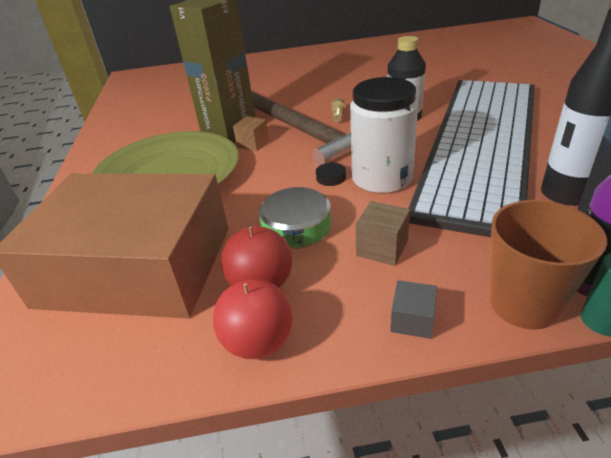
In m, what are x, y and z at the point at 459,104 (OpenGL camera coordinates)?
(0.255, 0.206, -0.760)

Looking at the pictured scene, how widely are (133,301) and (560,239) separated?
0.410m

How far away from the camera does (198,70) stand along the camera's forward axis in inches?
27.17

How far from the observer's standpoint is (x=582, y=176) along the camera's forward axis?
0.527 metres

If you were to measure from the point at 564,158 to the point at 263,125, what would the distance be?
16.63 inches

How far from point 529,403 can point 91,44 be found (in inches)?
92.47

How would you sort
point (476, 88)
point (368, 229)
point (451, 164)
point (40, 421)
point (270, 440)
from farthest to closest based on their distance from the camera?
point (270, 440), point (476, 88), point (451, 164), point (368, 229), point (40, 421)

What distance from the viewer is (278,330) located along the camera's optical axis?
1.269 feet

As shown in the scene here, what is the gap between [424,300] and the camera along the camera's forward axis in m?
0.416

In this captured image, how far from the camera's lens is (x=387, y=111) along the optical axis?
1.743ft

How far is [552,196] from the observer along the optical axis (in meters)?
0.561

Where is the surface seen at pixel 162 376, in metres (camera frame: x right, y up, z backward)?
(-0.127, -0.132, -0.410)

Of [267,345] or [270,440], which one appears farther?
[270,440]

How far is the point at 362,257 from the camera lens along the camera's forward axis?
0.511m

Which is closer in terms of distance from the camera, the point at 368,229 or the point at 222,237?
the point at 368,229

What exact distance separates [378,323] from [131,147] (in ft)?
1.643

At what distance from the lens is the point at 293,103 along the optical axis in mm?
862
